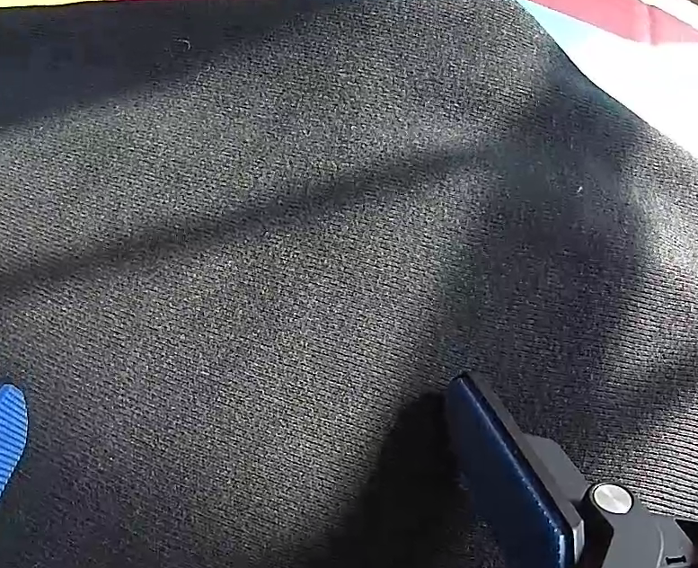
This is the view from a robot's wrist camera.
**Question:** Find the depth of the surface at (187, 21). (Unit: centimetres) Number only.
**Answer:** 17.0

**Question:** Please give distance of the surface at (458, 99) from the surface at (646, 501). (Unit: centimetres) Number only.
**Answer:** 12.1

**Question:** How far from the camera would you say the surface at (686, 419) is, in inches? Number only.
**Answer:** 4.6

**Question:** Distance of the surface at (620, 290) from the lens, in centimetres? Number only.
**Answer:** 13.2

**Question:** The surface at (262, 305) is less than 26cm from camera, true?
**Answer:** yes

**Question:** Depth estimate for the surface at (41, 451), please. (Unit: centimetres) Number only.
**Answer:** 10.5

